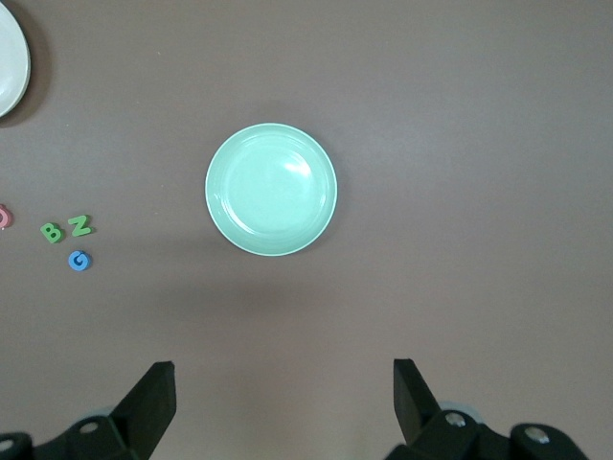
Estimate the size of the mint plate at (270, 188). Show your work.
Real span ≈ 20.0 cm
Opposite edges: (271, 123), (271, 256)
Apparent span = 256 - 123 = 133 px
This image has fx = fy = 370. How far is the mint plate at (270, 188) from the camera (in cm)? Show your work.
Distance = focal length * real span / apparent span = 370 * 20.0 / 133 = 55.6 cm
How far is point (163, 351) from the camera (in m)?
0.62
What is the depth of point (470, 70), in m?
0.55
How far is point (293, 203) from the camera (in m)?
0.58
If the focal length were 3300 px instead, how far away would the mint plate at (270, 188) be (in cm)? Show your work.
Distance = focal length * real span / apparent span = 3300 * 20.0 / 133 = 496.2 cm
